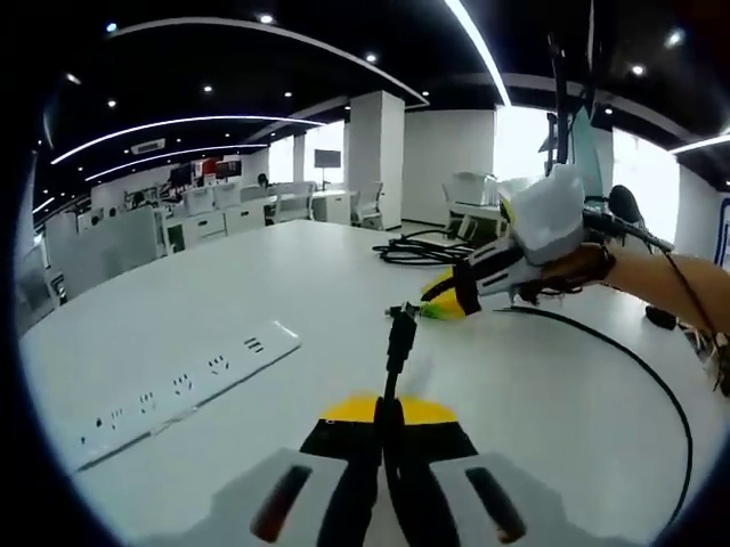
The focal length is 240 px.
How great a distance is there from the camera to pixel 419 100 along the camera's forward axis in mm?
3620

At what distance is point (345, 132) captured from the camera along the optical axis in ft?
15.18

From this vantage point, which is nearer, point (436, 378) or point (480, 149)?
point (436, 378)

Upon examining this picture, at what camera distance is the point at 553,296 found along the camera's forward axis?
31.3 centimetres

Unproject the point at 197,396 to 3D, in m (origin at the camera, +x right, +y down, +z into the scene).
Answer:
(-0.149, 0.093, 0.134)

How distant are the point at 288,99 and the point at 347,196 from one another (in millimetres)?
2867

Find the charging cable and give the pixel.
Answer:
[646,366]

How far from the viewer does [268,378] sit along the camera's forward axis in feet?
0.55

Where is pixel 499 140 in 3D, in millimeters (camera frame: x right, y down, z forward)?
(2075, -2505, 3410)

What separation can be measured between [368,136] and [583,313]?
408.2 cm

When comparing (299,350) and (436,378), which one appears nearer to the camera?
(436,378)

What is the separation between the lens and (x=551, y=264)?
184 millimetres

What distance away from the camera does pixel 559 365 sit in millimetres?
178

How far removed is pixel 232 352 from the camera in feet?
0.62

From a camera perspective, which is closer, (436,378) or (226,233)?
(436,378)

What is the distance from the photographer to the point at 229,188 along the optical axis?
182.6cm

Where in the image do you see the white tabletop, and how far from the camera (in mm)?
(228,285), 324 mm

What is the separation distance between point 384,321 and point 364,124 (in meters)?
4.19

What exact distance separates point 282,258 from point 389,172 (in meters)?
3.78
